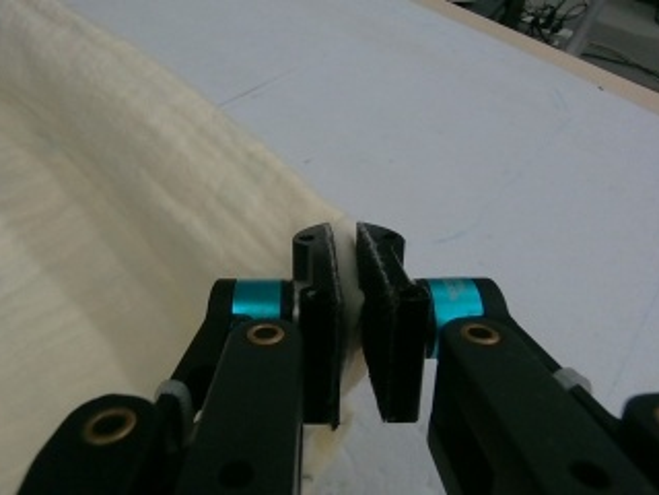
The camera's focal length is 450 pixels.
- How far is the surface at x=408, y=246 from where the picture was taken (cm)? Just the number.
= 18.2
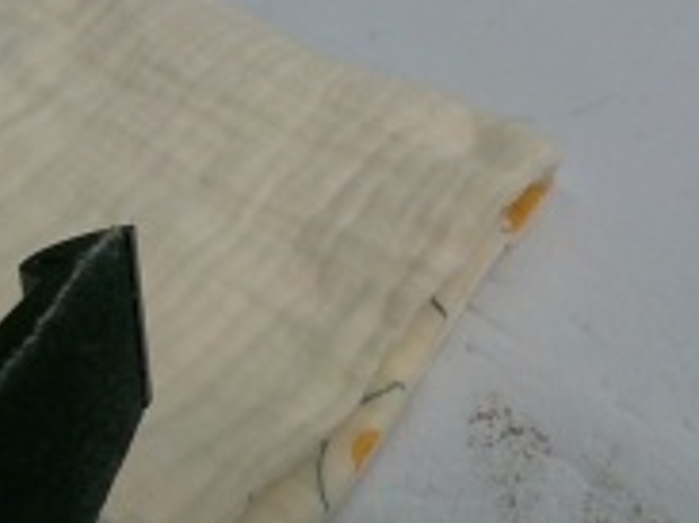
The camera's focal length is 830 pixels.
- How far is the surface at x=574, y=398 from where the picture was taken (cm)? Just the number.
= 17.8
